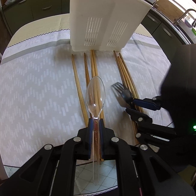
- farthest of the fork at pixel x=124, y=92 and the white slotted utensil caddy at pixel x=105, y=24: the fork
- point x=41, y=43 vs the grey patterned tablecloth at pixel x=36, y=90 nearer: the grey patterned tablecloth at pixel x=36, y=90
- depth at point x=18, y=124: 13 centimetres
